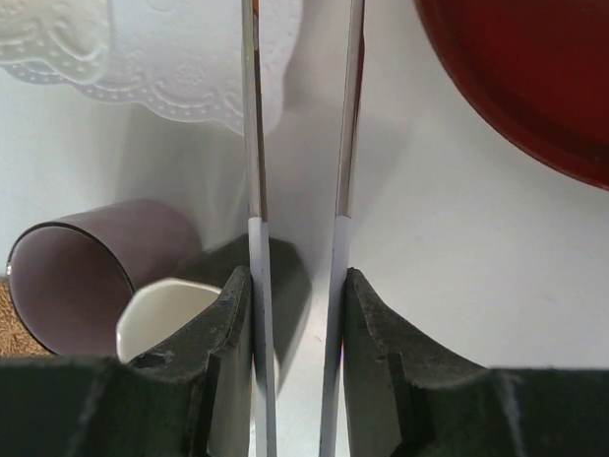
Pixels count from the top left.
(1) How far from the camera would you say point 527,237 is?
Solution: 0.25 m
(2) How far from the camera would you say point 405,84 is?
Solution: 0.25 m
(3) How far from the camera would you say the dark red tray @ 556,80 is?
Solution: 0.23 m
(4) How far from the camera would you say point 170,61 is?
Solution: 0.27 m
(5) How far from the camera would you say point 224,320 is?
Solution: 0.10 m
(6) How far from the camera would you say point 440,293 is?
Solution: 0.28 m
